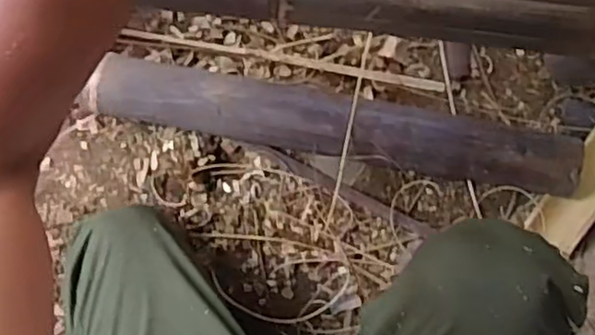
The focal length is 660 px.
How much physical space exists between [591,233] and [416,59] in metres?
0.285

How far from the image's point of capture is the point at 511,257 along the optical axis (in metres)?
0.412

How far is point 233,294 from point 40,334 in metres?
0.536

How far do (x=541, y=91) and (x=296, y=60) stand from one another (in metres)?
0.290

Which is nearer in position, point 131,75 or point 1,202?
point 1,202

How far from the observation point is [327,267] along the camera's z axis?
77.8 cm

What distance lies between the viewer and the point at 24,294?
262mm

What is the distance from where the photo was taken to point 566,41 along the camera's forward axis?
1.856 feet

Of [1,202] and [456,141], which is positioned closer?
[1,202]

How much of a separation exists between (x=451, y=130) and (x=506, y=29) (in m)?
0.170

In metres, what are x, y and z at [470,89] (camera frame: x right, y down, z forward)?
(0.204, -0.092, 0.764)

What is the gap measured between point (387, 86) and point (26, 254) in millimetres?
553

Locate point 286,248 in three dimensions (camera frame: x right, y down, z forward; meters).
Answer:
(-0.012, 0.097, 0.785)

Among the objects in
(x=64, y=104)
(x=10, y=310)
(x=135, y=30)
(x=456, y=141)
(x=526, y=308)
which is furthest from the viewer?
(x=135, y=30)

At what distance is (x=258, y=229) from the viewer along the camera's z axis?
2.585 ft

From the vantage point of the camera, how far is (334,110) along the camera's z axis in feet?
2.379

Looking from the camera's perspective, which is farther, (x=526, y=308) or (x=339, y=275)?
(x=339, y=275)

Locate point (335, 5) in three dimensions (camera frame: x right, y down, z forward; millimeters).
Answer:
(33, -140, 573)

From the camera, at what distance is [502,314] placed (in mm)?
397

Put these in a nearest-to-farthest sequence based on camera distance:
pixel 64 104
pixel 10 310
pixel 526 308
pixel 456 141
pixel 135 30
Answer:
1. pixel 10 310
2. pixel 64 104
3. pixel 526 308
4. pixel 456 141
5. pixel 135 30

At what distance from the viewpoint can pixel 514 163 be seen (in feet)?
2.348

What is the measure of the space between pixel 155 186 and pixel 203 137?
80 millimetres

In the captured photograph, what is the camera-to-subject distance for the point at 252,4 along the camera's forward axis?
23.05 inches
